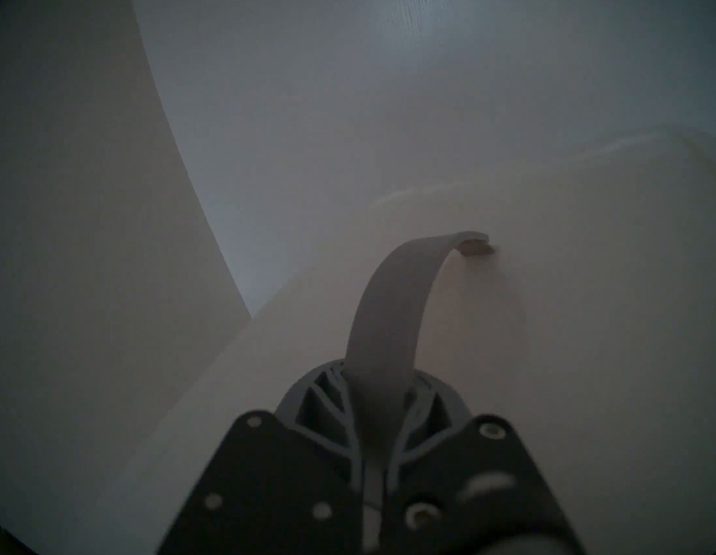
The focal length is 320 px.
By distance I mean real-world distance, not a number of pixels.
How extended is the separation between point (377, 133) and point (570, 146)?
235 mm

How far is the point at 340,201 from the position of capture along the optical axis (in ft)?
1.385

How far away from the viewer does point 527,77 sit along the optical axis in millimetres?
315

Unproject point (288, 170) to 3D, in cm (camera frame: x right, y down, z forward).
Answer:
(-9.3, -14.2, 41.4)

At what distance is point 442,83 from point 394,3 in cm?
10.4

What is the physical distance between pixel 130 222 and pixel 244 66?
0.761ft

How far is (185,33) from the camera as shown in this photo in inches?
13.60

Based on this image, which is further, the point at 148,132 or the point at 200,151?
the point at 200,151

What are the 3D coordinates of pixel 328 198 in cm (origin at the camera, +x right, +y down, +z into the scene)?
(-4.0, -10.6, 42.4)

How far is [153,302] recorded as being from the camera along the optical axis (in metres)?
0.366

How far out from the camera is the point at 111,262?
315mm

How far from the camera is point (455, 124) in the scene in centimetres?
35.3

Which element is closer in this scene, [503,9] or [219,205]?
[503,9]

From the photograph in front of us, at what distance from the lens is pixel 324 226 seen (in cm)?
44.5

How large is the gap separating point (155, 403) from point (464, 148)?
47.3 cm

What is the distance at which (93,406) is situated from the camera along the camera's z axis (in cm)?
27.0

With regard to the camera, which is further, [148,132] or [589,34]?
[148,132]

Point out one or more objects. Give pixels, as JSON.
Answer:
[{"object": "lid", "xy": [589, 310]}]
